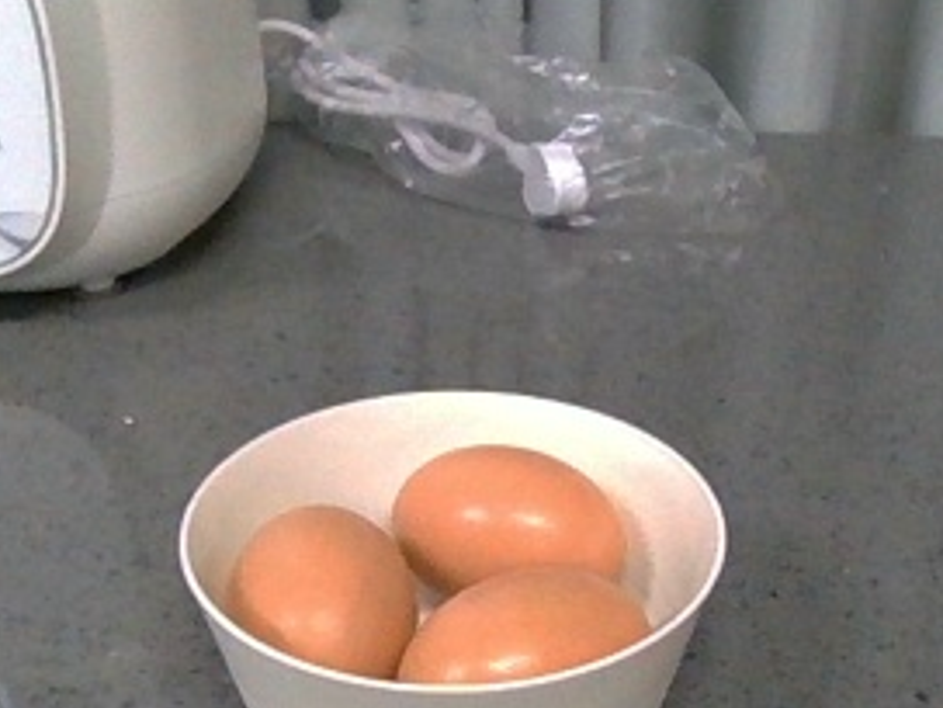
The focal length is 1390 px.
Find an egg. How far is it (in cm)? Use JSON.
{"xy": [539, 619], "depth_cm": 27.6}
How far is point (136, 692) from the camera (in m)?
0.325
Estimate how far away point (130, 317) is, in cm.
51.0
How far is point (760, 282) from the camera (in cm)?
54.3
